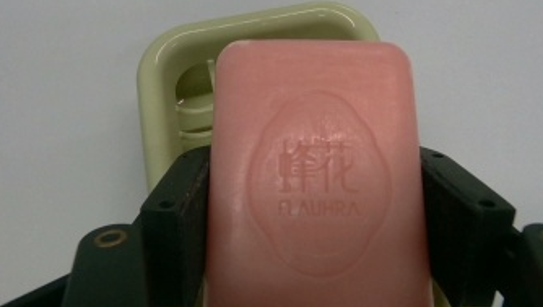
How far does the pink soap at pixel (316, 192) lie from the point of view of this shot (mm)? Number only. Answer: 72
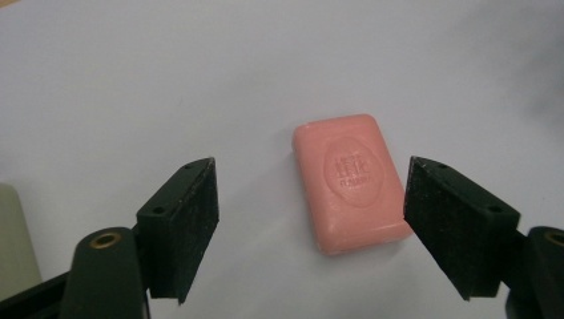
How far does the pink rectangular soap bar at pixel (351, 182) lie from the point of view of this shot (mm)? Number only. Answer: 160
